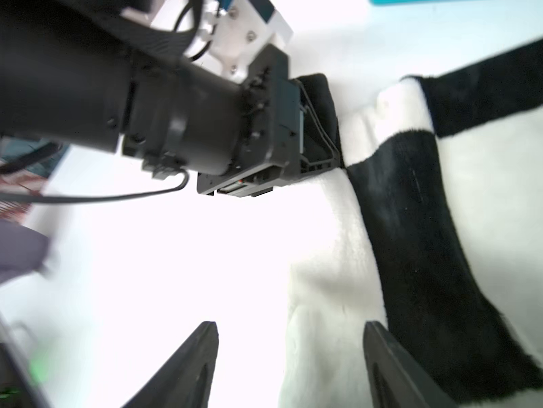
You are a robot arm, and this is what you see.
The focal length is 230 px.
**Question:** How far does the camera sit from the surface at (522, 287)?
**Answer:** Roughly 13.4 centimeters.

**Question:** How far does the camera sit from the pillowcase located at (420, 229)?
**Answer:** Roughly 14.9 centimeters.

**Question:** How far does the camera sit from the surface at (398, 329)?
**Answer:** Roughly 14.2 centimeters.

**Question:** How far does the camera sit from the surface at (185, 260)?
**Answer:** Roughly 26.1 centimeters.

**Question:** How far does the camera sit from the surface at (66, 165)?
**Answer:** Roughly 45.6 centimeters.

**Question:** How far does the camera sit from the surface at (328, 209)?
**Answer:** Roughly 16.5 centimeters.

